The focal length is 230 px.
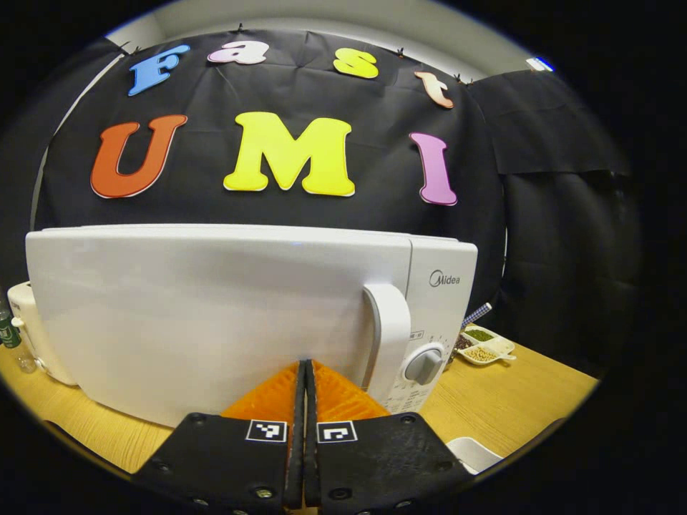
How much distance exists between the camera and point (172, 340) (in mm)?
103

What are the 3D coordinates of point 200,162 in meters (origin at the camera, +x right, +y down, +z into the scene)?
(-0.338, -0.269, 0.432)

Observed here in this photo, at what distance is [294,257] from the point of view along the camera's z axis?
0.120 m

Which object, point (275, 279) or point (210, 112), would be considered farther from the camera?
point (210, 112)

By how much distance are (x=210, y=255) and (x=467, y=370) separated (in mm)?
431

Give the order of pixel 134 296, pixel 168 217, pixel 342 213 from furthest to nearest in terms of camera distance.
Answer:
1. pixel 342 213
2. pixel 168 217
3. pixel 134 296

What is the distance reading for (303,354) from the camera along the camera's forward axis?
13.1cm

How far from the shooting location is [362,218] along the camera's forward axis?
1.927 ft

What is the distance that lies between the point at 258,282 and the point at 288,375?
0.213 feet

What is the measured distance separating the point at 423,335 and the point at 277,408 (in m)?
0.116

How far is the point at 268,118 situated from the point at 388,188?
40.0cm

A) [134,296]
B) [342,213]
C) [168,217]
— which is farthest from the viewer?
[342,213]

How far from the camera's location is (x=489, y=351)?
0.353 metres

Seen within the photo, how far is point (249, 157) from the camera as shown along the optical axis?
0.481 metres

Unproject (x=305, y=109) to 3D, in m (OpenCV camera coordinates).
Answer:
(-0.089, -0.484, 0.520)

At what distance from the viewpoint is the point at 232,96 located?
0.439 m

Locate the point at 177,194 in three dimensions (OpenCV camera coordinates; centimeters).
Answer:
(-38.2, -17.5, 41.6)

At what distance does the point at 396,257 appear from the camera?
138 mm

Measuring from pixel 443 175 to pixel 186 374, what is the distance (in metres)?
0.795

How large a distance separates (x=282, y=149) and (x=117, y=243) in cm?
52.4

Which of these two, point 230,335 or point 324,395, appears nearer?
point 324,395

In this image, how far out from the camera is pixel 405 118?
0.616 meters
